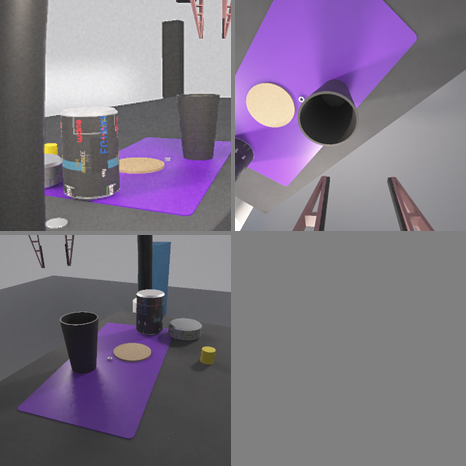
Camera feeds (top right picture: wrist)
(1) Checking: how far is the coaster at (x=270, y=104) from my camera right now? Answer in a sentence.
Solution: The depth of the coaster at (x=270, y=104) is 310 millimeters.
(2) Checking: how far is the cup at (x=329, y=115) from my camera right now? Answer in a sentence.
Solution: The depth of the cup at (x=329, y=115) is 282 millimeters.
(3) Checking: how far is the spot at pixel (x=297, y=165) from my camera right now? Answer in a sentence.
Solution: The depth of the spot at pixel (x=297, y=165) is 377 millimeters.
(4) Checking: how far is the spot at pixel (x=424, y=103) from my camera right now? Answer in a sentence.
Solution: The depth of the spot at pixel (x=424, y=103) is 1312 millimeters.
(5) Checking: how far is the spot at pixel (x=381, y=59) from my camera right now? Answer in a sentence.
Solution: The depth of the spot at pixel (x=381, y=59) is 283 millimeters.
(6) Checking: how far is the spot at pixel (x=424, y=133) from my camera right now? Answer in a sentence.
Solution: The depth of the spot at pixel (x=424, y=133) is 1429 millimeters.
